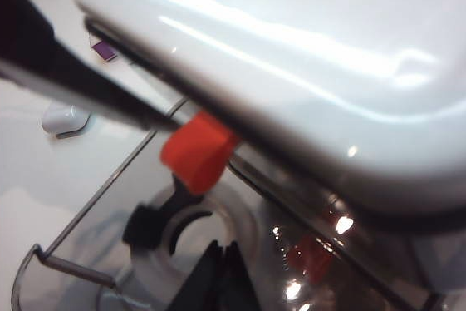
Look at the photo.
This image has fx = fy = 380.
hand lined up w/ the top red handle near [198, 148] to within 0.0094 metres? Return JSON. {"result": false}
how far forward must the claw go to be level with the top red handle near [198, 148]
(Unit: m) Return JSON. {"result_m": 0.017}
